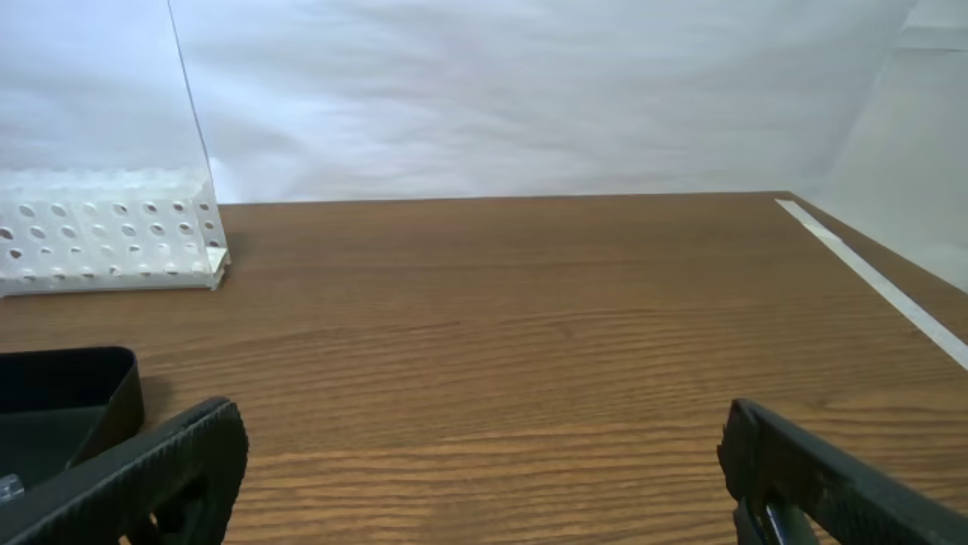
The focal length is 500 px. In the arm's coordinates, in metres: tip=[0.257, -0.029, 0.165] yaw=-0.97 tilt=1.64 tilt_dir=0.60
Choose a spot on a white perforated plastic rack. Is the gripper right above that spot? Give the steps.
White perforated plastic rack: at (106, 229)
Going straight down, the gripper lands: below the picture
Error right in the picture: about -0.318 m
Error up in the picture: about 0.269 m
Picture right, in the arm's axes = (cos(yaw), sin(yaw)) = (cos(-0.97), sin(-0.97)) = (0.565, -0.825)
Picture up, in the arm's axes = (-sin(yaw), cos(yaw)) = (0.825, 0.565)
Move = error right * picture right + error up * picture up = -0.318 * (0.565, -0.825) + 0.269 * (0.825, 0.565) = (0.042, 0.414) m
Target = tip + move = (0.257, -0.029) + (0.042, 0.414) = (0.299, 0.385) m
Distance to move = sqrt(0.042^2 + 0.414^2) = 0.416 m
Lined up (within 0.02 m)? 0.416 >= 0.02, so no
